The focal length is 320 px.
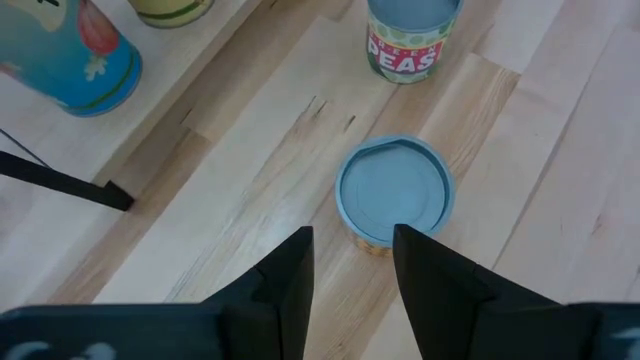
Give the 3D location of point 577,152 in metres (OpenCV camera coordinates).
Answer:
(0.185, -0.022, 0.233)

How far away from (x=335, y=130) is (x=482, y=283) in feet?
0.66

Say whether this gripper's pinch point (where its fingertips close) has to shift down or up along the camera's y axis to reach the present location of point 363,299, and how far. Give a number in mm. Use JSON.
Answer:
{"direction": "down", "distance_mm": 58}

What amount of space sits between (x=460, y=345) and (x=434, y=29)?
0.20 metres

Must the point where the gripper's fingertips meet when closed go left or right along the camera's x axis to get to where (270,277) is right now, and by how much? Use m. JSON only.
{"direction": "left", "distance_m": 0.021}

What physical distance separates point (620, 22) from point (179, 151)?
0.38 meters

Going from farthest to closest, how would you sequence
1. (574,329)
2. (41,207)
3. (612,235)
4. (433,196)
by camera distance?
(41,207), (612,235), (433,196), (574,329)

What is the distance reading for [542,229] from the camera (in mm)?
219

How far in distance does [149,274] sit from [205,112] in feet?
0.44

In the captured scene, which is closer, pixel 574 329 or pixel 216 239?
pixel 574 329

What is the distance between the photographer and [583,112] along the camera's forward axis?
0.796ft

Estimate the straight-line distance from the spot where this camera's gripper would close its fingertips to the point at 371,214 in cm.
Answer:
7.2

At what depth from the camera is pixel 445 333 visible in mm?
70

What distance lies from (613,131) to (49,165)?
40.0 centimetres

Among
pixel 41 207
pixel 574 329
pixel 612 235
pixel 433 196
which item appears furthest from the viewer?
pixel 41 207

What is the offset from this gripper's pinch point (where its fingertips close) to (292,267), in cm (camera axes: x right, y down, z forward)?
(-1.7, 0.0, -3.5)

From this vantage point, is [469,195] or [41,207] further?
[41,207]

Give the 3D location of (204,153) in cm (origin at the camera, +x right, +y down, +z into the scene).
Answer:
(-9.5, -2.4, 26.0)

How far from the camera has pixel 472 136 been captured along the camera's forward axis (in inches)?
9.62

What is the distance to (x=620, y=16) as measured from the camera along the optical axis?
0.870 ft

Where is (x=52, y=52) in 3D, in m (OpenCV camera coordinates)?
(-0.148, -0.072, 0.175)

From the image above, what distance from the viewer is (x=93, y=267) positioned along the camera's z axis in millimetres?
239

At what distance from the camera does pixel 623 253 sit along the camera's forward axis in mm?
210

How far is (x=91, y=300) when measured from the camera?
23.2 centimetres

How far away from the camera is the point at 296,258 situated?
0.08 m

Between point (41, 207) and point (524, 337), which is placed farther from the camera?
point (41, 207)

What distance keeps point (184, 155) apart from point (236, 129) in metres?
0.05
